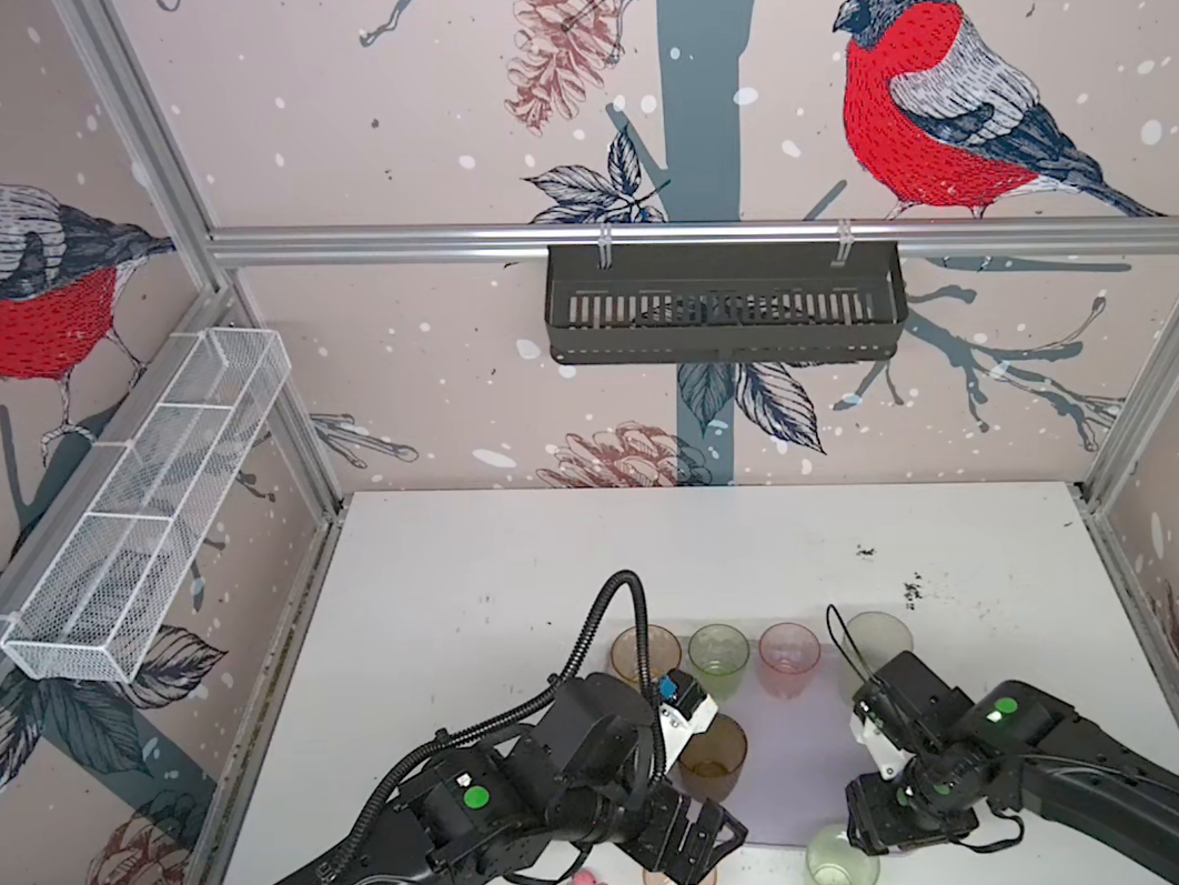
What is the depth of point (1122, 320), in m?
1.043
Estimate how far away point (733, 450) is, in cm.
122.2
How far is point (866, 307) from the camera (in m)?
0.948
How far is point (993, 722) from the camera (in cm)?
57.6
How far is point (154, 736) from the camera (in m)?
0.875
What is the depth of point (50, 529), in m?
0.705
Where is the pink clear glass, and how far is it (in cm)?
(789, 656), 103.4 cm
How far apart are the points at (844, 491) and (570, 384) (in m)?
0.450
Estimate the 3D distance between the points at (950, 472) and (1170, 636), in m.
0.379
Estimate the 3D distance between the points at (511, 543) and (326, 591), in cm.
26.0
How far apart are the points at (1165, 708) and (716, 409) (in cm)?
69.8
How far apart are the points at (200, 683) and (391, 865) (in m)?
0.626
